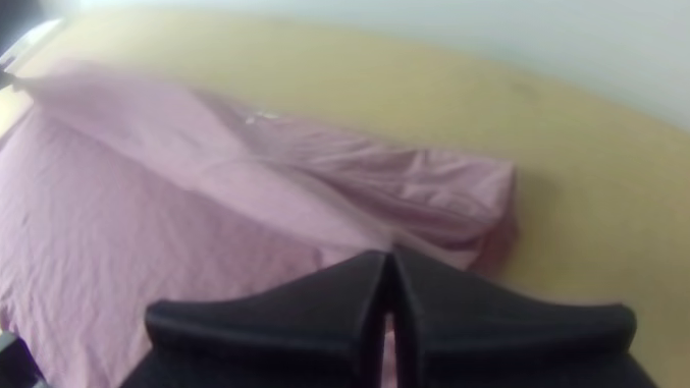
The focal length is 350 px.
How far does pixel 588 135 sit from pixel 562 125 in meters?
0.030

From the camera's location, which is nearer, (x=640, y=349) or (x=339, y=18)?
(x=640, y=349)

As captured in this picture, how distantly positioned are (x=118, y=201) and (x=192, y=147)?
0.085m

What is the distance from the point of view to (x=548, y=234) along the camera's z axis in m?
0.215

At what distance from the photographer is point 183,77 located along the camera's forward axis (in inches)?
13.67

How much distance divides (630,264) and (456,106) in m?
0.204

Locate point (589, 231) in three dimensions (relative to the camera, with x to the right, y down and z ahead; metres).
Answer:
(0.179, 0.032, 0.213)

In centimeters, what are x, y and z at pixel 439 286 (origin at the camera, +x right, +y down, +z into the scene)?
(1.8, 1.8, 6.4)

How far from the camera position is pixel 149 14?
48.3cm

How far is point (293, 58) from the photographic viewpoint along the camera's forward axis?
0.355 m

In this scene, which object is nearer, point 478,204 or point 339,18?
point 478,204

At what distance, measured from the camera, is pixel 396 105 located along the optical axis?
30.2cm

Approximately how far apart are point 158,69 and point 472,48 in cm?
41.9

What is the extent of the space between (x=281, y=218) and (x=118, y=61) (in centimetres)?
38.5

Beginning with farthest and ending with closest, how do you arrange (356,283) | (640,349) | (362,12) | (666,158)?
(362,12)
(666,158)
(640,349)
(356,283)

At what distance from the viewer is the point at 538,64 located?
40.9 cm

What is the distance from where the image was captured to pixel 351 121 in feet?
0.954

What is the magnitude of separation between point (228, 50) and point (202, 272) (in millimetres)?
277

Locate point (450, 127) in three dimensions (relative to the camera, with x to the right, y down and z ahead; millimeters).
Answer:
(89, -56, 283)

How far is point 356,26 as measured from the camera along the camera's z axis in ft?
1.602

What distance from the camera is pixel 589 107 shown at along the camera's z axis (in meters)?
0.296

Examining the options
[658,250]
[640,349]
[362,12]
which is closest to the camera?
[640,349]
